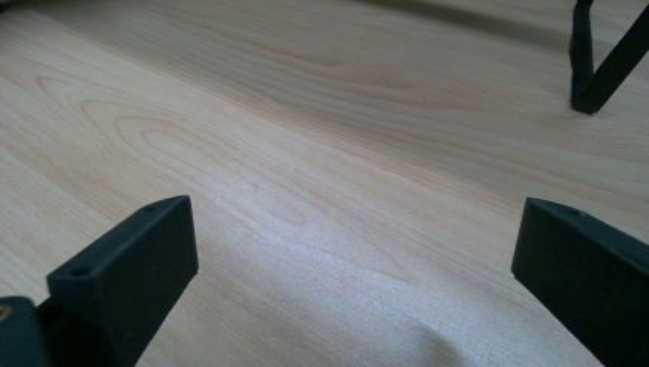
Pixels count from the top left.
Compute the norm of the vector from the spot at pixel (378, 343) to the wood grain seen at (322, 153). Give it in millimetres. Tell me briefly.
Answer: About 82 mm.
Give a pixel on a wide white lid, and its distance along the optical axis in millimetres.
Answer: I can't tell, because I don't see any wide white lid.
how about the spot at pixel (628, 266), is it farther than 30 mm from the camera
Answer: Yes
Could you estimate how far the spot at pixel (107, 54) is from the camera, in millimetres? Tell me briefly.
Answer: It's about 203 mm away.
